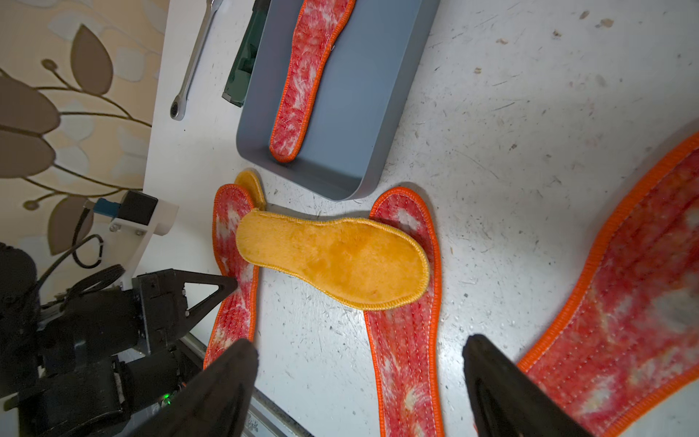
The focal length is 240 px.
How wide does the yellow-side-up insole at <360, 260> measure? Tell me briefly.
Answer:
Looks like 0.072m.
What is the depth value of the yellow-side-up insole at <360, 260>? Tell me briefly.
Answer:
Around 0.227m.
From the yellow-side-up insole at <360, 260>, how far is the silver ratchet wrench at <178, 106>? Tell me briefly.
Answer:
Close to 0.434m.
